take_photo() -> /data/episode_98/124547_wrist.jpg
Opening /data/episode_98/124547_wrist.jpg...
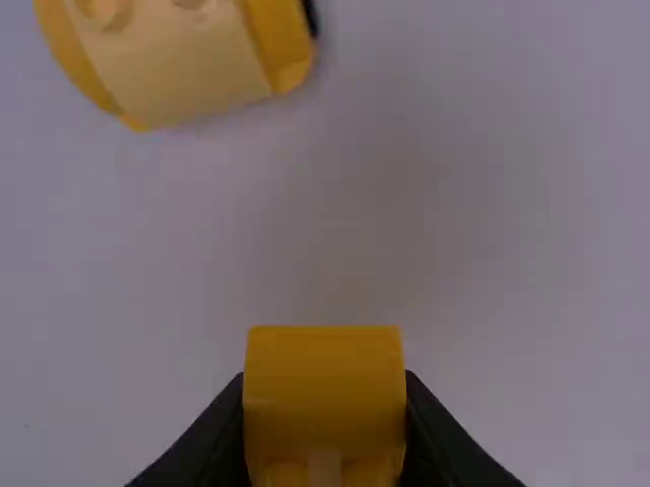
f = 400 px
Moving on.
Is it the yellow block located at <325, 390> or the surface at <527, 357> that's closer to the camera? yellow block located at <325, 390>
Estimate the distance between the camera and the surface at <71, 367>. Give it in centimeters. 15.9
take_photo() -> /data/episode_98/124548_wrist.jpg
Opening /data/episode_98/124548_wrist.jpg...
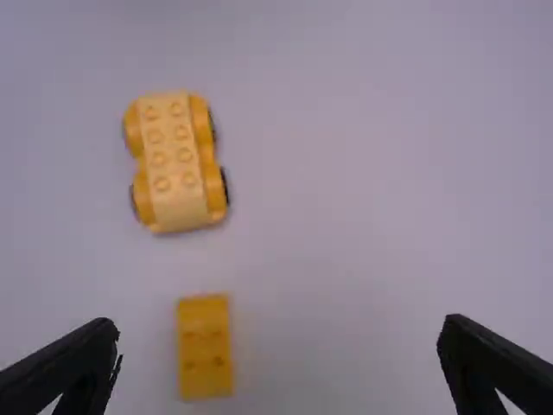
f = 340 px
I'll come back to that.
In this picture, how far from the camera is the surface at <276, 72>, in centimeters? 27.6
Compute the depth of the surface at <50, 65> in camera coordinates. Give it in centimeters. 25.4
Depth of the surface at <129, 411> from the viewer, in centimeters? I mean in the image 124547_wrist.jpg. 16.8
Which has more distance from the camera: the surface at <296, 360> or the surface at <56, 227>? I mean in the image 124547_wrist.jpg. surface at <56, 227>
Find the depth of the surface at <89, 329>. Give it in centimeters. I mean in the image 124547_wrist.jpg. 15.1
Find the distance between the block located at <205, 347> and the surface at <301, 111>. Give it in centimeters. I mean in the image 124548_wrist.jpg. 18.8
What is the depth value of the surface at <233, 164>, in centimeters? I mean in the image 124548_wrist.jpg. 25.7
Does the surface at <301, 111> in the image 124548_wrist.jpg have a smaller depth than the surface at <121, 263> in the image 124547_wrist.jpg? no
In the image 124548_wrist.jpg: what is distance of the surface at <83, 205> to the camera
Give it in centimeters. 23.8
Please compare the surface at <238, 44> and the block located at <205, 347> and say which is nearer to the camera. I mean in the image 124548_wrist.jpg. block located at <205, 347>
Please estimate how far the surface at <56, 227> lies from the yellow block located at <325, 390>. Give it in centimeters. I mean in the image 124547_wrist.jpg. 11.4
